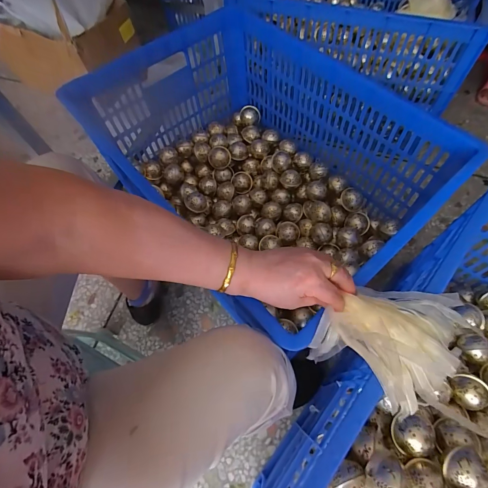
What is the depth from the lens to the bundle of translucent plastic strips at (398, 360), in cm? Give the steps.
Opposite edges: (308, 356), (458, 357)
True size across the line of sight ~ 17.8 cm
Apparent size = sqrt((458 - 308)**2 + (357 - 356)**2) = 150 px
Focal length ~ 300 px
Depth = focal length * true size / apparent size = 300 * 17.8 / 150 = 35.6 cm
